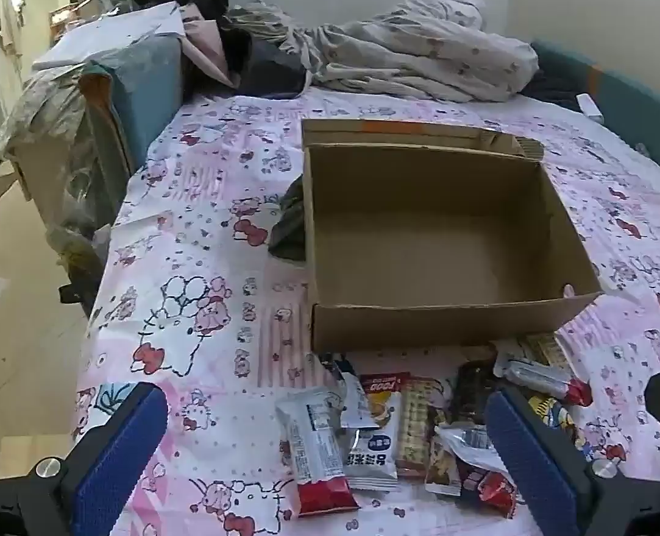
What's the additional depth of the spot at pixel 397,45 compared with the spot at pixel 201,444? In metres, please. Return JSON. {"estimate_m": 0.738}
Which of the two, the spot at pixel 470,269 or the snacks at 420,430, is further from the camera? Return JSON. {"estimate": "spot at pixel 470,269"}
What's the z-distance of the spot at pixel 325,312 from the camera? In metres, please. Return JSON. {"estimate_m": 0.281}
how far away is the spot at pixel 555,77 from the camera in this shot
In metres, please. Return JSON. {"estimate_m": 1.159}
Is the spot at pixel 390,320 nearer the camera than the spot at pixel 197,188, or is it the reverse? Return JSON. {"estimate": "spot at pixel 390,320"}
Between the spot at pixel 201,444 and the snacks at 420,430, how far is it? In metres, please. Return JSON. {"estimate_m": 0.180}
